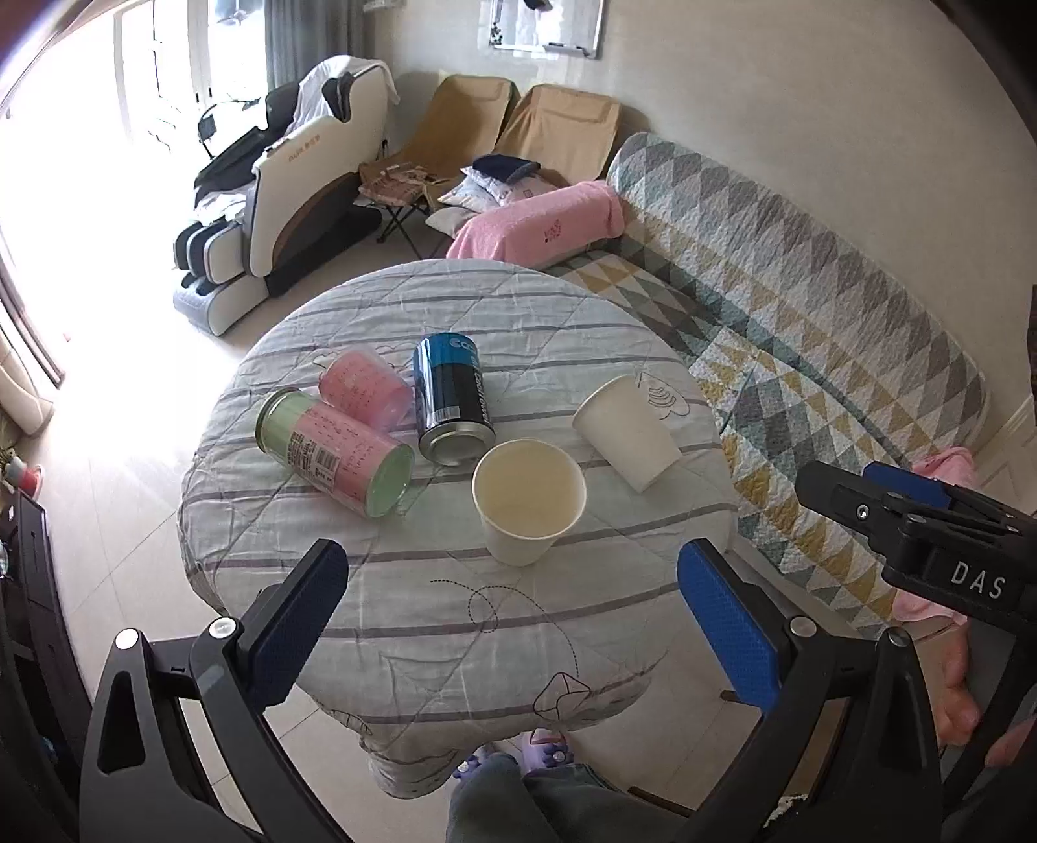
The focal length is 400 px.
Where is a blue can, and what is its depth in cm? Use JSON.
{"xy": [455, 431], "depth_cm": 31.5}
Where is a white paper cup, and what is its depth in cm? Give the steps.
Position in the image: (614, 419)
Edges: (594, 392), (664, 470)
Apparent span = √((664 - 594)² + (470 - 392)²) = 105 px
Actual span ≈ 8.9 cm
Distance = focal length · actual span / apparent span = 400 · 8.9 / 105 = 33.9 cm
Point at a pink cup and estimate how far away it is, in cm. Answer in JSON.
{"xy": [358, 384], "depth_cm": 33.3}
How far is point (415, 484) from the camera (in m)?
0.341
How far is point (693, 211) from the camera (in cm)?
105.1
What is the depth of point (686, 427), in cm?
39.7
